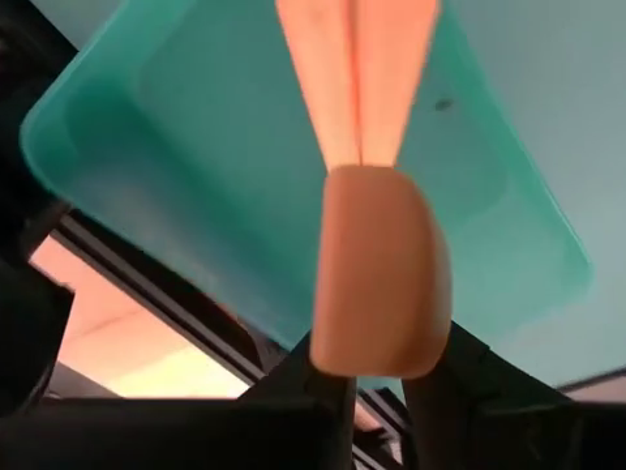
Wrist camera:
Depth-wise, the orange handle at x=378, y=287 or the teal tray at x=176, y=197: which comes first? orange handle
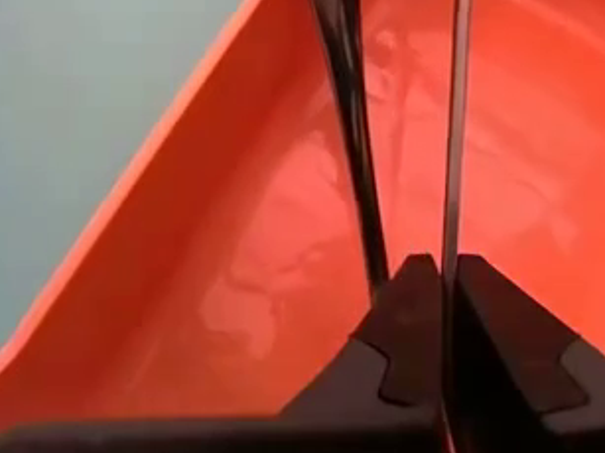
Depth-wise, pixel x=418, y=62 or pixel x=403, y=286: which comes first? pixel x=403, y=286
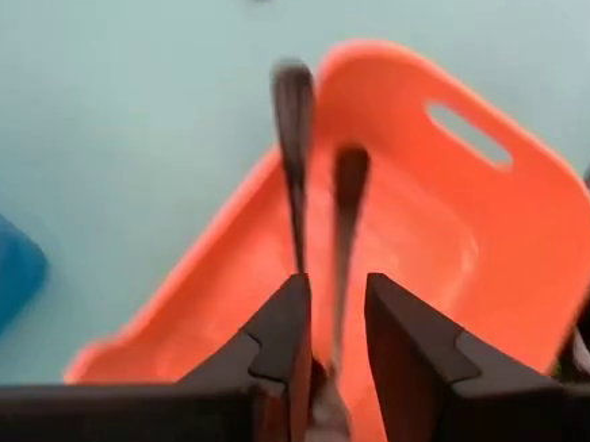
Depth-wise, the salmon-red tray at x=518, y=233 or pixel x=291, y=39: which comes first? salmon-red tray at x=518, y=233
